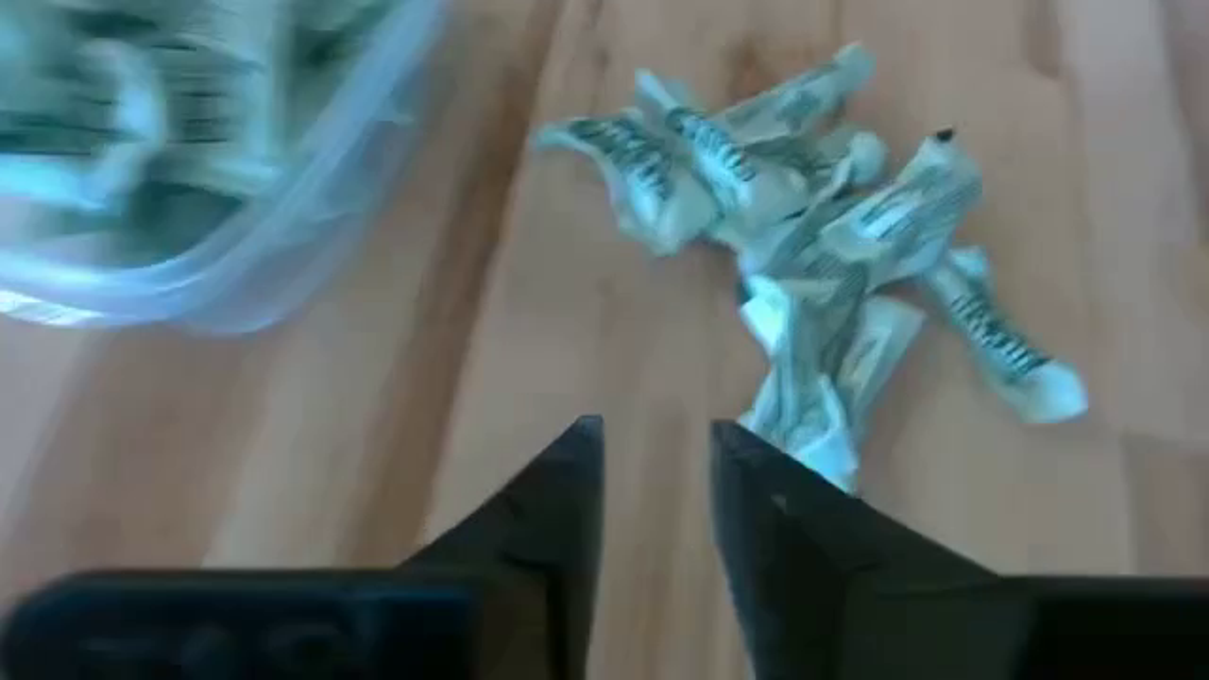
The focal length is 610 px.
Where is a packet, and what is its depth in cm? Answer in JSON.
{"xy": [1034, 380], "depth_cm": 16.6}
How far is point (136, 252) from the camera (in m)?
0.14
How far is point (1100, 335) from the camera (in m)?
0.18
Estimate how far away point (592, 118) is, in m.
0.19
